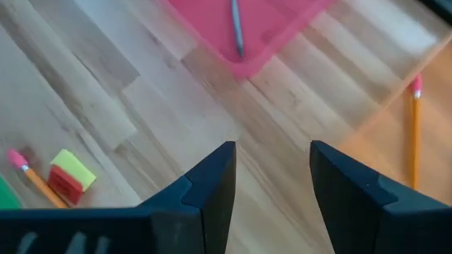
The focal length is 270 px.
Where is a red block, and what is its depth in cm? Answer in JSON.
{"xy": [63, 183], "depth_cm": 28.2}
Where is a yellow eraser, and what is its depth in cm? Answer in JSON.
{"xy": [65, 160], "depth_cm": 29.2}
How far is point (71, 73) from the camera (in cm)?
32.0
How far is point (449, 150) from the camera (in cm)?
30.1
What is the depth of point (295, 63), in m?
0.32
